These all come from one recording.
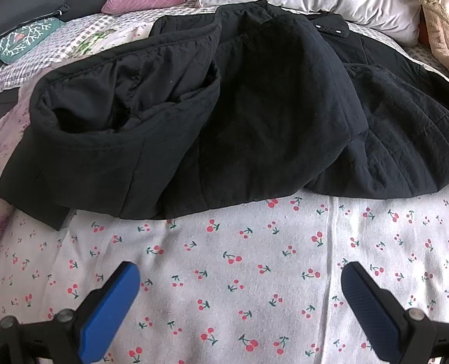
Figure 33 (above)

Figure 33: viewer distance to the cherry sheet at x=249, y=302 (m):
0.186
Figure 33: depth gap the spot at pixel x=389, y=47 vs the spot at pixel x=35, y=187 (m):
0.156
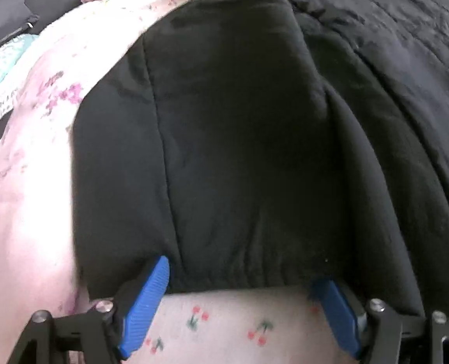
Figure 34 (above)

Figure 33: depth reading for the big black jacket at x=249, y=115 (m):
0.199
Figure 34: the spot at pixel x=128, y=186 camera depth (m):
0.120
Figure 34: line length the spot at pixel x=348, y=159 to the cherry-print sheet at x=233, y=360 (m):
0.105
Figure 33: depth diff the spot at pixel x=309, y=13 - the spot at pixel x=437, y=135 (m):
0.340
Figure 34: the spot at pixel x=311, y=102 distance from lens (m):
0.108
